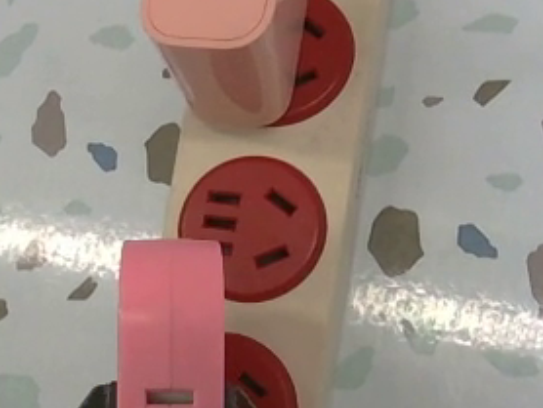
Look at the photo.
Please tell me whether the surface at <487, 190> or the surface at <213, 371> is farther from the camera.
=> the surface at <487, 190>
Please tell me whether the surface at <286, 239> or the surface at <84, 55> is farther from the camera.
=> the surface at <84, 55>
camera to the surface at <399, 293> distance pls
=> 21 centimetres
depth of the surface at <14, 303>
=> 23 centimetres
Give me the direct distance from the surface at <84, 55> to the surface at <14, 303>.
=> 8 centimetres
Range to the surface at <489, 403>?
=> 20 centimetres
